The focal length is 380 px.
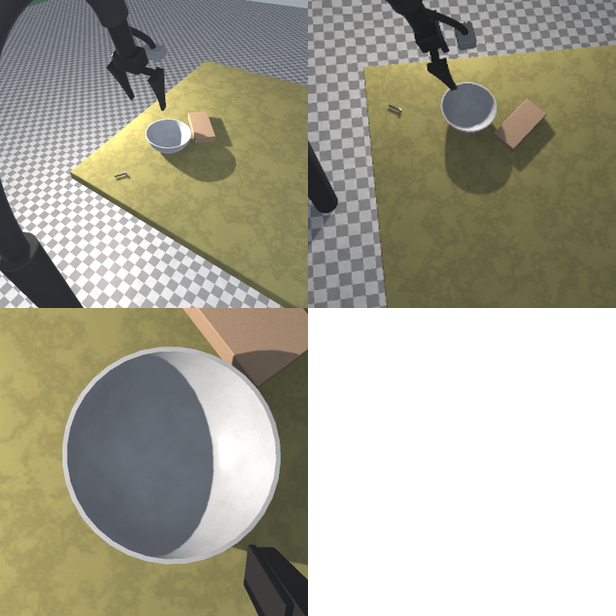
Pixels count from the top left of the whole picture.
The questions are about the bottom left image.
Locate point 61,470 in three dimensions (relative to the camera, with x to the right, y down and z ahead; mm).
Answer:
(-69, 6, 280)

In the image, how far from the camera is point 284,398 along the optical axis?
0.294 m

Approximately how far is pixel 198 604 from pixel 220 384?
15.8cm

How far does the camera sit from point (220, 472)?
277 mm

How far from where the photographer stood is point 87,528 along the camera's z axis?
10.93 inches

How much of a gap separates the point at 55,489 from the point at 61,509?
16 mm

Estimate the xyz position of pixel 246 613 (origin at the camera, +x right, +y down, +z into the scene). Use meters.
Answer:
(0.067, 0.110, 0.278)

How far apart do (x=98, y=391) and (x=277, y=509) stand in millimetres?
158

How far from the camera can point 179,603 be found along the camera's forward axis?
277mm

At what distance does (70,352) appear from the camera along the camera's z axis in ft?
0.947

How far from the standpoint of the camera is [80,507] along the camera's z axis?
0.228m

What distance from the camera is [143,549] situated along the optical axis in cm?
23.6

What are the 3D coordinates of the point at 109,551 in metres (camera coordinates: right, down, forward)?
(-0.033, 0.066, 0.277)

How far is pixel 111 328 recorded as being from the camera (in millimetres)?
292

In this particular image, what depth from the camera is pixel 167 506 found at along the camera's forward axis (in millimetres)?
277

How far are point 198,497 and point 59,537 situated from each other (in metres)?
0.107
